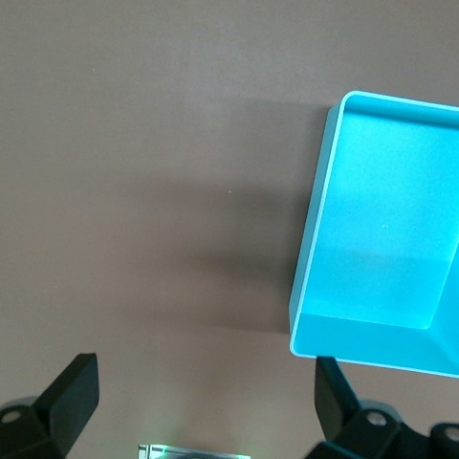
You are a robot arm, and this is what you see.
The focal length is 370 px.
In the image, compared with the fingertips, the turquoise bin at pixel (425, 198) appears higher.
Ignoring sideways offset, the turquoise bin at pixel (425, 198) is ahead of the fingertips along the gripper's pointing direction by 350 mm.
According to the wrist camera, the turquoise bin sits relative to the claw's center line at 64 mm up.
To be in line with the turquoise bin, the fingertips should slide 276 mm right.
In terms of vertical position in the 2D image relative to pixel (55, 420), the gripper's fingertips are further up.
